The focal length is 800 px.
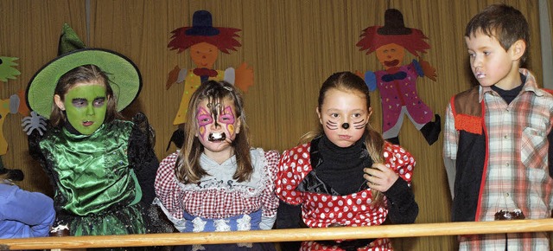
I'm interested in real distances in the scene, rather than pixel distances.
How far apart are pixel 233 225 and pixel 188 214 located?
0.57ft

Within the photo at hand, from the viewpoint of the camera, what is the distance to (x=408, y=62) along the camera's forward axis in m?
5.27

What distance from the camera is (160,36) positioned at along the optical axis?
534cm

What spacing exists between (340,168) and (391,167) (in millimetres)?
185

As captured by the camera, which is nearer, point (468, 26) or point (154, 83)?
point (468, 26)

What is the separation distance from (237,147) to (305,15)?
2459mm

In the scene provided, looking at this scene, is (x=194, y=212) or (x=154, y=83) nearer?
(x=194, y=212)

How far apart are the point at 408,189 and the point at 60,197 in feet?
4.23

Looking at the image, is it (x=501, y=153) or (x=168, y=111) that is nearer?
(x=501, y=153)

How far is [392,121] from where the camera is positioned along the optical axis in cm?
523

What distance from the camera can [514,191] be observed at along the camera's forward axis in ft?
8.99

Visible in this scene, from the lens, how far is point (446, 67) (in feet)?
17.3

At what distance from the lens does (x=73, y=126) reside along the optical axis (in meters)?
3.06

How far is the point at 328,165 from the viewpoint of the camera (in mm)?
2830

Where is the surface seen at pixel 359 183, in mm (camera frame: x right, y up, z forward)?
(292, -201, 2803)

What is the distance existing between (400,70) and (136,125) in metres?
2.54

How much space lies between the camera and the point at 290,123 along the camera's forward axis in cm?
526

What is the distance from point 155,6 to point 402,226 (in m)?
3.51

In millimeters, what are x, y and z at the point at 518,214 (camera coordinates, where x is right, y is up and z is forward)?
(811, -297, 2688)

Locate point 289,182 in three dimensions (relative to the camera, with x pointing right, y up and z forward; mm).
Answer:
(45, -203, 2877)

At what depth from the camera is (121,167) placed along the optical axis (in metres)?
3.04
